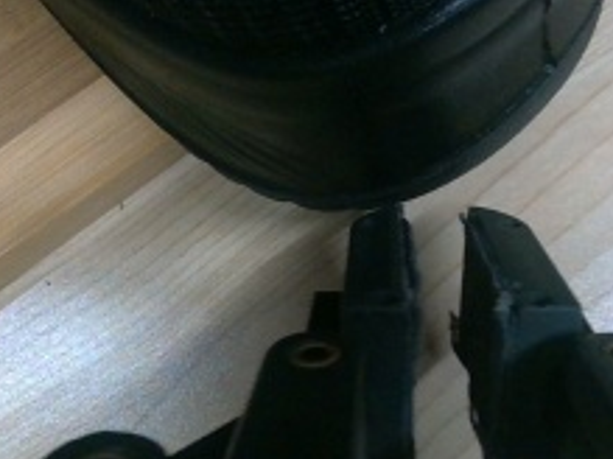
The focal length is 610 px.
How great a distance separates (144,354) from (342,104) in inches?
2.85

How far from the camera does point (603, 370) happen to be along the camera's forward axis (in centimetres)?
6.4

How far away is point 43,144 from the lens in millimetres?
128

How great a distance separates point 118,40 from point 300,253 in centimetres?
5.3

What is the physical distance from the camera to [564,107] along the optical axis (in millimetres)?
122

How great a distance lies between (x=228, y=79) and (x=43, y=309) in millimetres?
77

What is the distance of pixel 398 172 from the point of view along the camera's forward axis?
0.09 m

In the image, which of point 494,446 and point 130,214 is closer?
point 494,446

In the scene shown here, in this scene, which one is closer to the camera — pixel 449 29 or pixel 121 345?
pixel 449 29

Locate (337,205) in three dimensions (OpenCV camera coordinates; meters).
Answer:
(0.005, -0.003, 0.087)

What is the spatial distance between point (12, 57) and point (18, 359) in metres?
0.06

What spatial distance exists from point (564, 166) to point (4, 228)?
0.368ft

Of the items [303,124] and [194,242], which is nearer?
[303,124]

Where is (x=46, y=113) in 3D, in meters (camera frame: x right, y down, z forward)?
(-0.054, -0.024, 0.135)

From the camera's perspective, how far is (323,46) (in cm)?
7.3

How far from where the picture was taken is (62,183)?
12.6 cm

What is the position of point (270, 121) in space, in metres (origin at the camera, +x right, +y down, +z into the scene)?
(-0.005, -0.015, 0.085)

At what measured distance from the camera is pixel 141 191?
0.437 ft

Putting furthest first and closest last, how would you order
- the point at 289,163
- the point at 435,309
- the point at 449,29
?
the point at 435,309 → the point at 289,163 → the point at 449,29

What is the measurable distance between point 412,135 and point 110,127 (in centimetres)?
6.8

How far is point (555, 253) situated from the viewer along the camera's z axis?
11.6cm

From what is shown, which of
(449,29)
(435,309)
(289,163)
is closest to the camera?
(449,29)

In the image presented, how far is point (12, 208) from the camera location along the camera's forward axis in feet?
0.41
